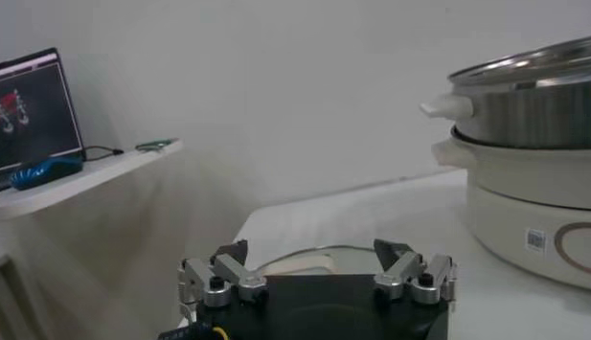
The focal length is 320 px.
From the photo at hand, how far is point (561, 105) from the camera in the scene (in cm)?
26.2

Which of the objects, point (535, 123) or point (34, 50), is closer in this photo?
point (535, 123)

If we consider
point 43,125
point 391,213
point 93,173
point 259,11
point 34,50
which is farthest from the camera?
point 34,50

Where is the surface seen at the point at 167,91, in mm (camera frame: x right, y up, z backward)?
(-308, 188, -755)

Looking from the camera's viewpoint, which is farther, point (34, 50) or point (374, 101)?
point (34, 50)

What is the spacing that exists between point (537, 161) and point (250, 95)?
0.568 meters

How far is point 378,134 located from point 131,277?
815 millimetres

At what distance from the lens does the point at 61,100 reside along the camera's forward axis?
704mm

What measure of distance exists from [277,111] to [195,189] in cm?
29.7

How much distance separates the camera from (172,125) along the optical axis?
0.777 m

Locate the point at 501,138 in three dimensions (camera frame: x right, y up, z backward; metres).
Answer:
(0.206, 0.032, -0.317)

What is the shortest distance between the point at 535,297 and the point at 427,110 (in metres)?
0.221

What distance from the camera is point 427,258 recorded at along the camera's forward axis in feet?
1.383

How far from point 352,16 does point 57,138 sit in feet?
2.333

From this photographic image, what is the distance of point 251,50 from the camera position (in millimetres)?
698

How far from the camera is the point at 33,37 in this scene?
0.769 metres

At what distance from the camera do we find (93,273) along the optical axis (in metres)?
0.949

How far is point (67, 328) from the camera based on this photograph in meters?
1.033

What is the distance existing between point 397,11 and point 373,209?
0.395 metres

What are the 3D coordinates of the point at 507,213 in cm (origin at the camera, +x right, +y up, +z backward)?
(22.6, -4.6, -33.7)

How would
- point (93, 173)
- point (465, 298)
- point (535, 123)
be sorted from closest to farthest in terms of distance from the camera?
1. point (535, 123)
2. point (465, 298)
3. point (93, 173)

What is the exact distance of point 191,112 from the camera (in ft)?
2.494

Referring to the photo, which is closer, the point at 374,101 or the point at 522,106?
the point at 522,106
